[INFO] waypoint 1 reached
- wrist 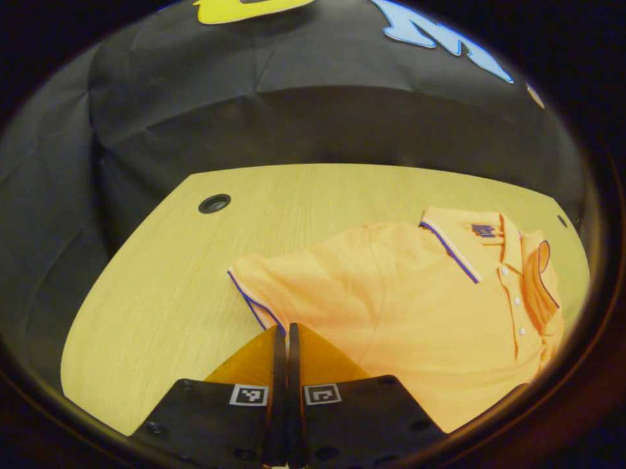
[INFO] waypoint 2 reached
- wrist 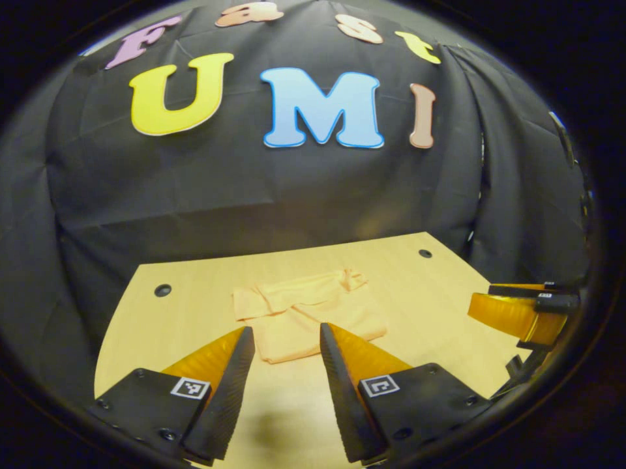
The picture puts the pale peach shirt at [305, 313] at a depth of 46.6 centimetres.
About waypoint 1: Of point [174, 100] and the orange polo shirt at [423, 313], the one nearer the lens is the orange polo shirt at [423, 313].
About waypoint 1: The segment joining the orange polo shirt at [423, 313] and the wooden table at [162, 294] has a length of 26.8 centimetres.
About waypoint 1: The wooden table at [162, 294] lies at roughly 17.9 centimetres from the camera.
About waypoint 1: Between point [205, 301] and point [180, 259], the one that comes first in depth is point [205, 301].
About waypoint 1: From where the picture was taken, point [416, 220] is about 25.9 centimetres away.
